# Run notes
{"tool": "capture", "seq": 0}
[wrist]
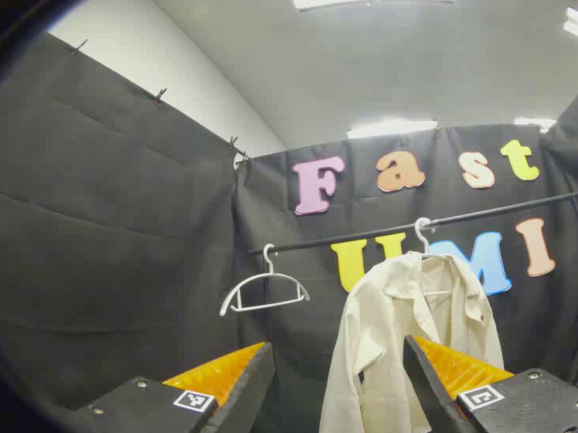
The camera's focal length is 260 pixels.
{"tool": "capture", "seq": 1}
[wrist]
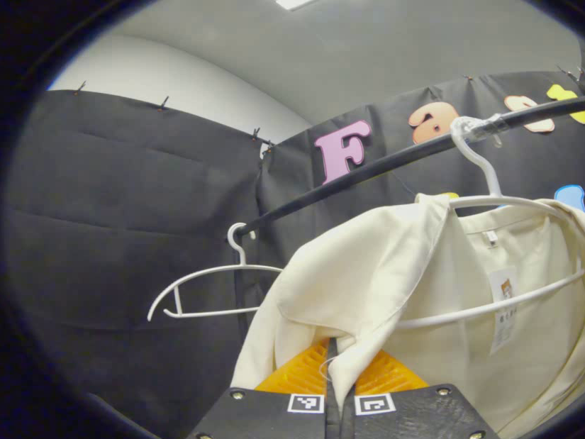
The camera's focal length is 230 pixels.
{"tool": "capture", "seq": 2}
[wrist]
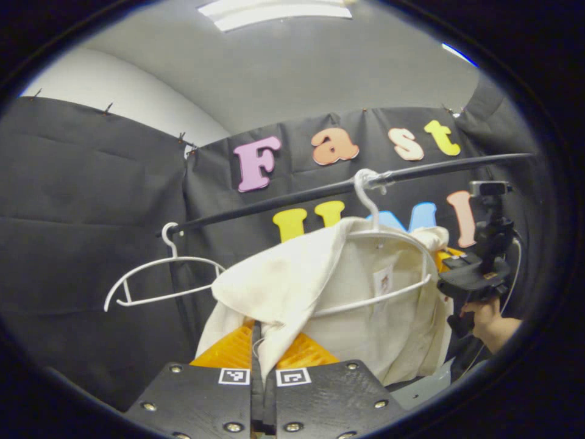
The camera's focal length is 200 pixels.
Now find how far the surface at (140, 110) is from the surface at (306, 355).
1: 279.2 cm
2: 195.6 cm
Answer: 2: 195.6 cm
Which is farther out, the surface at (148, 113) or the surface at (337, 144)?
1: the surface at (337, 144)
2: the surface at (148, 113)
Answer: 2: the surface at (148, 113)
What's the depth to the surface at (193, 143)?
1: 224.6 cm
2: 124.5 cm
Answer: 2: 124.5 cm
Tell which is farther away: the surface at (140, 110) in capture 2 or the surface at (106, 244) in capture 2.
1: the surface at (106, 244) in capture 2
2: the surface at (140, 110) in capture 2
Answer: 2: the surface at (140, 110) in capture 2
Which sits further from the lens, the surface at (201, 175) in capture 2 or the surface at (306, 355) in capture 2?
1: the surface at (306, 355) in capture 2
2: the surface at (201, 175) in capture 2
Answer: 2: the surface at (201, 175) in capture 2
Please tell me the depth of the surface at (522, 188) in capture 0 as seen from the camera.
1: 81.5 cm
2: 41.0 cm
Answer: 1: 81.5 cm
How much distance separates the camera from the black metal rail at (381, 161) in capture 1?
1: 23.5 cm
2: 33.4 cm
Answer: 1: 23.5 cm
